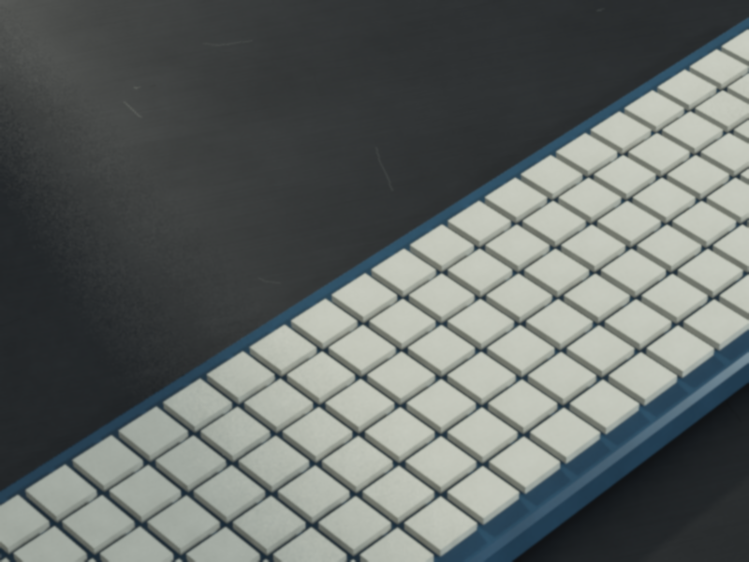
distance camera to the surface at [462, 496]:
73.8 centimeters
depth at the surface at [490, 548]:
72.6 centimeters
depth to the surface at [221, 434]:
76.1 centimeters
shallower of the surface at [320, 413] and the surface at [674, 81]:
the surface at [320, 413]
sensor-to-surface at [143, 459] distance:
75.7 centimeters
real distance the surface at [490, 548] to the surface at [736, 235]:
17.2 centimeters
